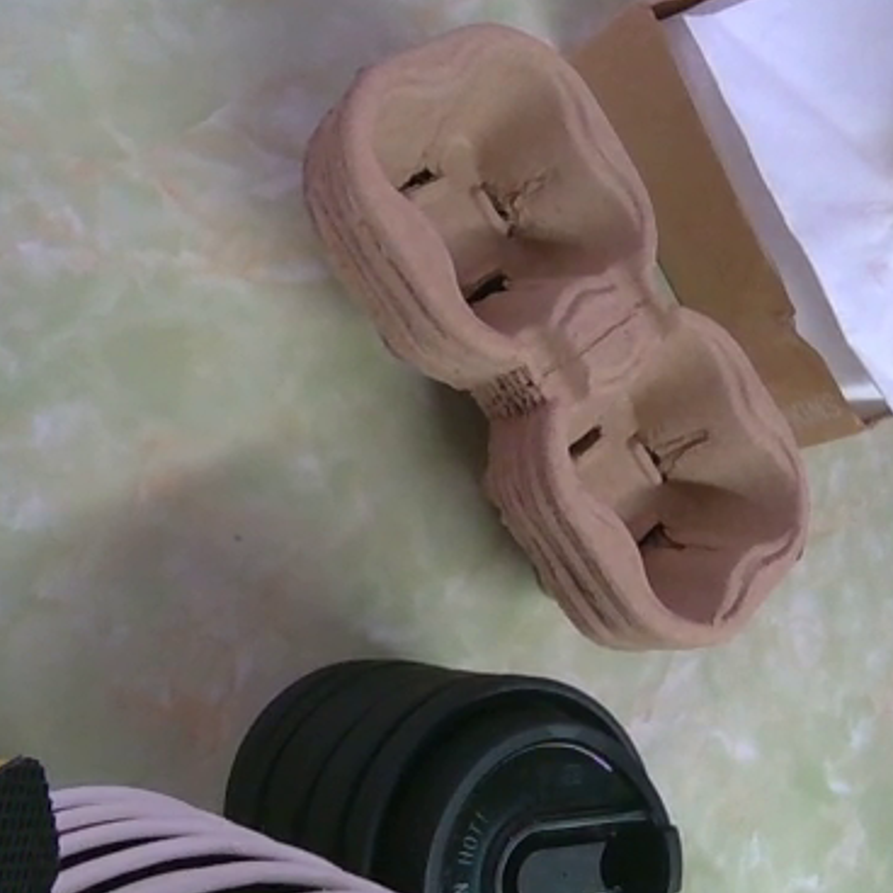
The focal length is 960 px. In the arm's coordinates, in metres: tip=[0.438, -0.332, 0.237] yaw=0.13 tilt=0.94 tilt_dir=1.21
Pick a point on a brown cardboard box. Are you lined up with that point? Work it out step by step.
Brown cardboard box: at (717, 265)
Spot straight below the gripper: (96, 731)
Error right in the image: about 0.219 m
Error up in the image: about 0.197 m
Image right, in the arm's axes = (cos(yaw), sin(yaw)) = (cos(0.13), sin(0.13)) = (0.992, 0.130)
Image up, in the arm's axes = (-sin(yaw), cos(yaw)) = (-0.130, 0.992)
Move = error right * image right + error up * image up = 0.219 * (0.992, 0.130) + 0.197 * (-0.130, 0.992) = (0.192, 0.224) m
Goal = tip + move = (0.438, -0.332) + (0.192, 0.224) = (0.630, -0.108) m
Length of the move = sqrt(0.192^2 + 0.224^2) = 0.295 m
Lined up (within 0.02 m)? 0.295 >= 0.02, so no
